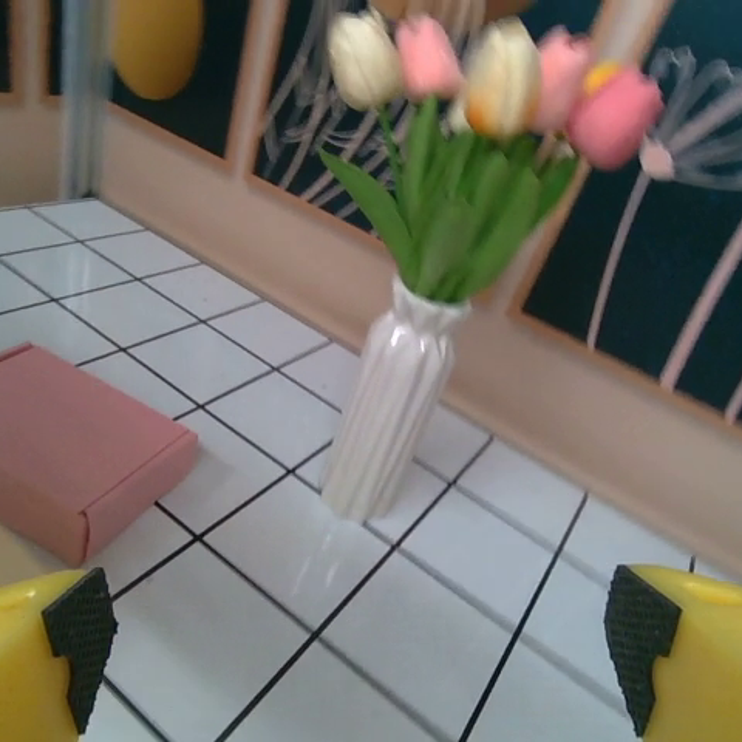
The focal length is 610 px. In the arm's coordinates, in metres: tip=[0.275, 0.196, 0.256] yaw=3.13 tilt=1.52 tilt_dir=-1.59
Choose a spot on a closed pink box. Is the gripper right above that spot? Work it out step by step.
Closed pink box: at (37, 441)
Spot straight below the gripper: below the picture
Error right in the picture ≈ -0.149 m
Error up in the picture ≈ 0.242 m
Picture right, in the arm's axes = (cos(yaw), sin(yaw)) = (cos(3.13), sin(3.13)) = (-1.000, 0.012)
Picture up, in the arm's axes = (-sin(yaw), cos(yaw)) = (-0.012, -1.000)
Move = error right × picture right + error up × picture up = -0.149 × (-1.000, 0.012) + 0.242 × (-0.012, -1.000) = (0.146, -0.244) m
New position = tip + move = (0.275, 0.196) + (0.146, -0.244) = (0.421, -0.048) m
Length of the move = √(0.146² + (-0.244)²) = 0.284 m
Lined up (within 0.02 m)? 0.284 ≥ 0.02, so no
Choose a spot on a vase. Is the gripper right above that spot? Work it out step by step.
Vase: at (385, 410)
Spot straight below the gripper: below the picture
Error right in the picture ≈ 0.059 m
Error up in the picture ≈ 0.270 m
Picture right, in the arm's axes = (cos(yaw), sin(yaw)) = (cos(3.13), sin(3.13)) = (-1.000, 0.012)
Picture up, in the arm's axes = (-sin(yaw), cos(yaw)) = (-0.012, -1.000)
Move = error right × picture right + error up × picture up = 0.059 × (-1.000, 0.012) + 0.270 × (-0.012, -1.000) = (-0.062, -0.269) m
New position = tip + move = (0.275, 0.196) + (-0.062, -0.269) = (0.213, -0.073) m
Length of the move = √((-0.062)² + (-0.269)²) = 0.276 m
Lined up (within 0.02 m)? 0.276 ≥ 0.02, so no
